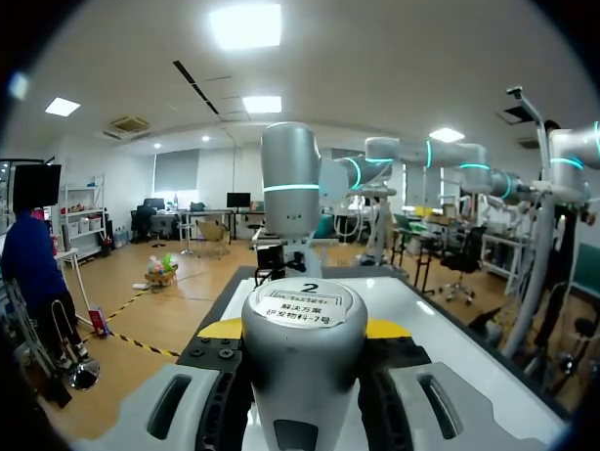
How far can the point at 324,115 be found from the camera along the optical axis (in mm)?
3442

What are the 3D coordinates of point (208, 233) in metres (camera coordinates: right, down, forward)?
(-1.622, 0.132, 3.423)

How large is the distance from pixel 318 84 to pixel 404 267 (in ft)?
10.179

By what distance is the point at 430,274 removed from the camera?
274.7cm

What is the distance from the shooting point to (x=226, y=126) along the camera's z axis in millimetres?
3601

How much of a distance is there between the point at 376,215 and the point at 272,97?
7.537 feet

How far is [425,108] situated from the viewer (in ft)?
8.004

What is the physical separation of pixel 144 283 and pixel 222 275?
1.186 meters

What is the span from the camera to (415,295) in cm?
58.4

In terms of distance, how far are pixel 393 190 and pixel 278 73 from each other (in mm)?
1985

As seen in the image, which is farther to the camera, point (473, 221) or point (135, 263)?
point (473, 221)

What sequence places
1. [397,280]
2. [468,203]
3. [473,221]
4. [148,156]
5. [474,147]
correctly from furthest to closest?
[148,156] > [468,203] > [473,221] > [397,280] > [474,147]

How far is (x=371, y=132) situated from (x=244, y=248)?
369.6 cm

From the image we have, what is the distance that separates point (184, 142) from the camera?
164.75 inches

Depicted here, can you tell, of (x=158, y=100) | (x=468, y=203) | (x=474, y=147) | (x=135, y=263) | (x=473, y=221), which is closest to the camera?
(x=474, y=147)

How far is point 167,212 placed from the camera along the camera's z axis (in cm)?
453.7

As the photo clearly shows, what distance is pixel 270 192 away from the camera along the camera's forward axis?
12.91 inches

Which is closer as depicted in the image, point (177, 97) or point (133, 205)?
point (177, 97)

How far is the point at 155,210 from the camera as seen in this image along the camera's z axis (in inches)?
173.97

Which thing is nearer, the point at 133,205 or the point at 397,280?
the point at 397,280

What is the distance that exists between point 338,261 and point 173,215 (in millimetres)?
4139

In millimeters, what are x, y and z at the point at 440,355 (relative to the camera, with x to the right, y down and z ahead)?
(286, 267, 289)

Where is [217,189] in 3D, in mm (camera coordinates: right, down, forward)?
(-2132, -937, 4993)
